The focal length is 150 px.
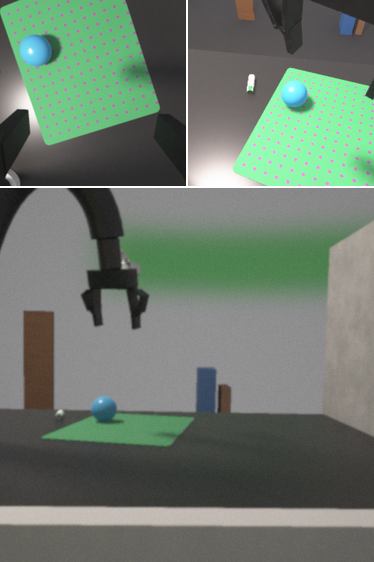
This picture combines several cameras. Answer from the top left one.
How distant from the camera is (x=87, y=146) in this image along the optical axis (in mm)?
375

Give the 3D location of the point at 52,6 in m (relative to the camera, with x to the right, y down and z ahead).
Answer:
(-0.096, -0.201, 0.348)

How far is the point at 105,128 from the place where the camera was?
1.223ft

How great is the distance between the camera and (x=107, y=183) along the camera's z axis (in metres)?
0.382

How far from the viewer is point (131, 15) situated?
0.355m

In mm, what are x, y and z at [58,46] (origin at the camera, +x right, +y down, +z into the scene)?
(-81, -109, 355)

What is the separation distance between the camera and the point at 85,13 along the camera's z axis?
0.351 m

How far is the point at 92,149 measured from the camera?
14.79 inches

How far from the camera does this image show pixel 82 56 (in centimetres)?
35.8

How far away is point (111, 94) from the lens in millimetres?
366

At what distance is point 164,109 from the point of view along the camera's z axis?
1.222 feet

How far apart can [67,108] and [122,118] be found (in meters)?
0.134

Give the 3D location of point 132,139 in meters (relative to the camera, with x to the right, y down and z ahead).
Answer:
(0.092, 0.109, 0.376)
